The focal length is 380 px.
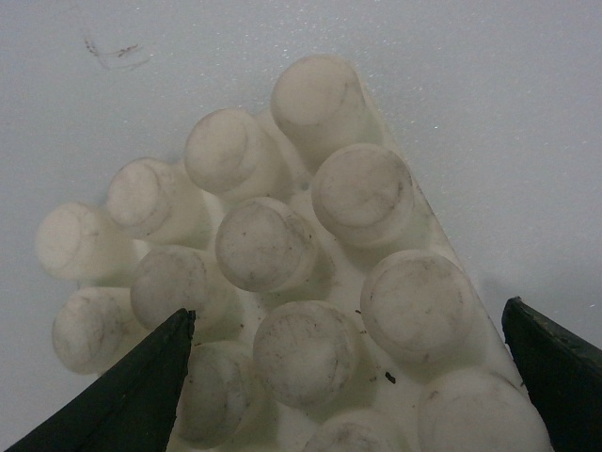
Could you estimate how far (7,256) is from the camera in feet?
0.56

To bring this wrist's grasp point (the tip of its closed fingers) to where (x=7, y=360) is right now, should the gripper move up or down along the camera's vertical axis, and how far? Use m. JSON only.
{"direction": "down", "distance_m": 0.035}

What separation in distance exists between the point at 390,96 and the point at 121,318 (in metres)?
0.11

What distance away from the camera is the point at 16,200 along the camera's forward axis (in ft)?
0.57

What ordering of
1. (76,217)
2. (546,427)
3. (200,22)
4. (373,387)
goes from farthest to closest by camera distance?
(200,22) > (76,217) > (373,387) > (546,427)

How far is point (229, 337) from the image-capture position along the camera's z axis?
0.11m

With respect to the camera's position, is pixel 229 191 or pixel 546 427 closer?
pixel 546 427

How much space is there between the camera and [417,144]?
0.407ft

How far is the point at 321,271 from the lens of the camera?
0.11 metres

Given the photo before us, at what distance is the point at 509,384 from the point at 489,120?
81mm

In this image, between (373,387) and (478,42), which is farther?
(478,42)

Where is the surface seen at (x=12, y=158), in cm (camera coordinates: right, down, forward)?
(-13.9, -3.5, 17.9)

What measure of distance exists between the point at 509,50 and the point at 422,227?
71 mm

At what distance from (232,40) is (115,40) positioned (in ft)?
0.20

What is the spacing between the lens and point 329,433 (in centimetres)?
8.8

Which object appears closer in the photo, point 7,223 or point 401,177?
point 401,177

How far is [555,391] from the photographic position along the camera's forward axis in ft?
0.26

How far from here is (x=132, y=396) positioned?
0.07m

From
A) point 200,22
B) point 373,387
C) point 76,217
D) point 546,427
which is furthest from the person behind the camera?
point 200,22

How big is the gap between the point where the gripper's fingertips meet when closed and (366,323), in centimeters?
1.4

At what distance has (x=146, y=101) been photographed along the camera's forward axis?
0.16 m

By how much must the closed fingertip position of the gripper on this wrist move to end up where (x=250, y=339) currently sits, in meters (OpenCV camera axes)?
(-0.023, 0.010, 0.013)

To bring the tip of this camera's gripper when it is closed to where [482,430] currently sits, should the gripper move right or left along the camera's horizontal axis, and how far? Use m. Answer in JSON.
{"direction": "right", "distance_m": 0.028}

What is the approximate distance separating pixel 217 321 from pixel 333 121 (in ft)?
0.22

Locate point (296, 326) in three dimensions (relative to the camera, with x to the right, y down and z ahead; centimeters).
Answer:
(-0.1, 2.4, 9.2)

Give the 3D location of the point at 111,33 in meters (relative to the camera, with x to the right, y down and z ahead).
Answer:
(-0.086, -0.089, 0.168)

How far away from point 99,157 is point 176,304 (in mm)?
93
